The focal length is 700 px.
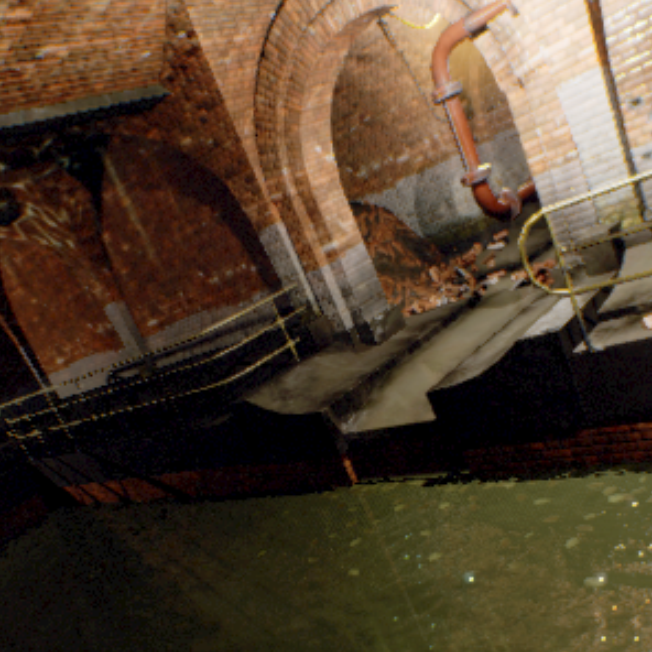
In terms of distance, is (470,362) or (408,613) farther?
(408,613)

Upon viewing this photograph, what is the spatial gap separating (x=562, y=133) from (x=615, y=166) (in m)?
0.71

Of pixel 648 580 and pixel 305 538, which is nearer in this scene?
pixel 648 580

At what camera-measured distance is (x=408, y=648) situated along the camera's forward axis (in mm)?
9665

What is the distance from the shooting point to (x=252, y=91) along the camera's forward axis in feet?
34.5

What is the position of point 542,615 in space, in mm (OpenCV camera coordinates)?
(2588, 3460, 7902)

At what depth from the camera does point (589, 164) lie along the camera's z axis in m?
8.00

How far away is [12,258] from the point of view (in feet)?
54.5

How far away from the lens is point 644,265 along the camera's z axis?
24.9 feet

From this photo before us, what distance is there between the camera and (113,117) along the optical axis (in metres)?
9.93

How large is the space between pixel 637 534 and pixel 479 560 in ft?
7.36

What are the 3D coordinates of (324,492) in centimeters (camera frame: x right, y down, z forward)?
(-1, 228, 925)

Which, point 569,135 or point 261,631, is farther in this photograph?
point 261,631

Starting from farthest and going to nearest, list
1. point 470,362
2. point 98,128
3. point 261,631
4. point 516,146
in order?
point 516,146, point 261,631, point 98,128, point 470,362

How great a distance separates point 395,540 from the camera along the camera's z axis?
927 cm

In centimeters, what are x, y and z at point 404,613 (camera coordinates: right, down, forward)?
(111, 409, 942)

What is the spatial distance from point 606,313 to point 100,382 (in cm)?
1243

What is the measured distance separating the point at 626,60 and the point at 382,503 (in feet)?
18.7

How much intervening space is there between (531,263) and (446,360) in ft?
16.4

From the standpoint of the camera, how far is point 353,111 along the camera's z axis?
15.4 meters

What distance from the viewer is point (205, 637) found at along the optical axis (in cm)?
1305

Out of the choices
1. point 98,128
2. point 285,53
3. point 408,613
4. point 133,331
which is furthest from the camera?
point 133,331

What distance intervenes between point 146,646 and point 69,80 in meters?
11.3
